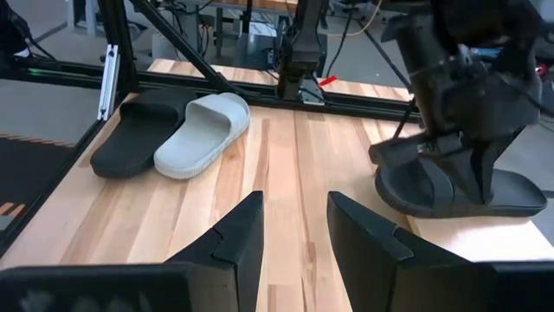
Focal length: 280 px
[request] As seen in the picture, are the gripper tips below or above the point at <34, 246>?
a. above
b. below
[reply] a
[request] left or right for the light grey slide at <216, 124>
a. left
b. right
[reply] a
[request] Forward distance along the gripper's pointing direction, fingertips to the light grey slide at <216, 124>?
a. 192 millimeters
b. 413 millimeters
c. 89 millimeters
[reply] b
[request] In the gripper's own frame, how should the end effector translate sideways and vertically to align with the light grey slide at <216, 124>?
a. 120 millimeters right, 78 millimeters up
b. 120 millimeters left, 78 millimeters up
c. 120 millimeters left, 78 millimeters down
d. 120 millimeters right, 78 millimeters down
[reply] c
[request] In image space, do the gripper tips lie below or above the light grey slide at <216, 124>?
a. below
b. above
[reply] a
